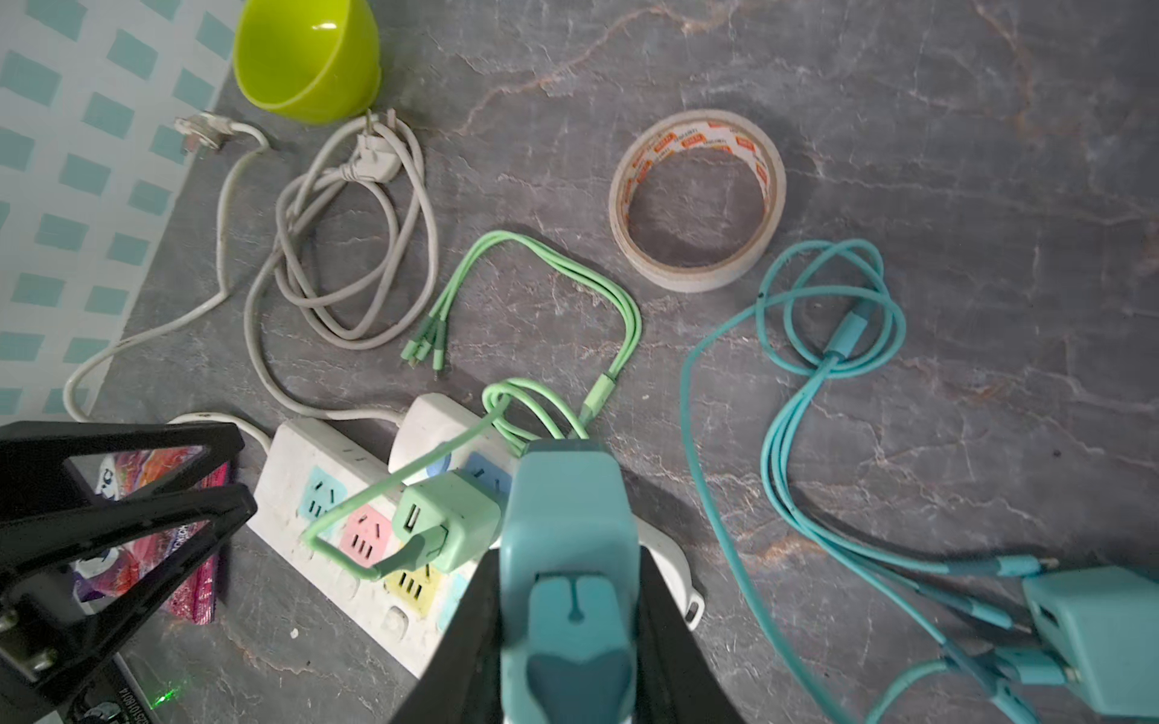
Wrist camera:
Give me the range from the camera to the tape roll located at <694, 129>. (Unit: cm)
23 cm.
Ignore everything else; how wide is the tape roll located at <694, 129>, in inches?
4 in.
